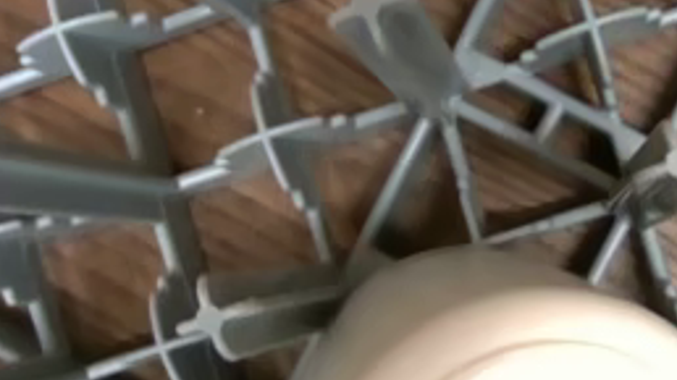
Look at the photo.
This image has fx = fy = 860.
Work out how far the point at 24,229 is from the camera's viewpoint. Answer in centimetres. Just the number.
22.5
Who's closer to the camera, the point at 90,255 or the point at 547,58?
point at 547,58
Tell me how far into the scene the point at 253,200 sits, measured from the camera. Answer in centimetres. Just the number.
22.7
Compute the norm of the vector from the point at 90,255 to the point at 547,58. Answer in centimetres. Just the number.
12.7
please estimate depth for the point at 198,197
Answer in centimetres. Just the number.
22.9
If I'm looking through this camera, how far away is the point at 541,163? Answer in centimetres. Just the number.
20.1
camera to the point at 345,255 distance pls
Answer in centimetres. Just the number.
21.4
